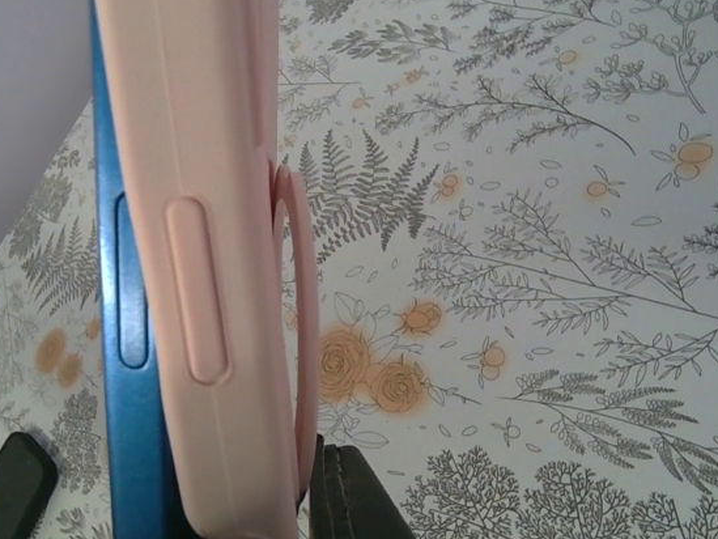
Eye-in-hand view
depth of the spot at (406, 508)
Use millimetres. Approx. 272 millimetres.
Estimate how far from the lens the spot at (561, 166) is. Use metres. Approx. 0.309 metres.
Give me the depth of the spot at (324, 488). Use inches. Approx. 3.0 inches.
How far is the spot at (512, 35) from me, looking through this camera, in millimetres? Approx. 361 millimetres.
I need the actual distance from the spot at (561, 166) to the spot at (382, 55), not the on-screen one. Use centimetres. Approx. 16.7 centimetres.
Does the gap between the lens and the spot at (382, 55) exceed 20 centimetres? Yes.
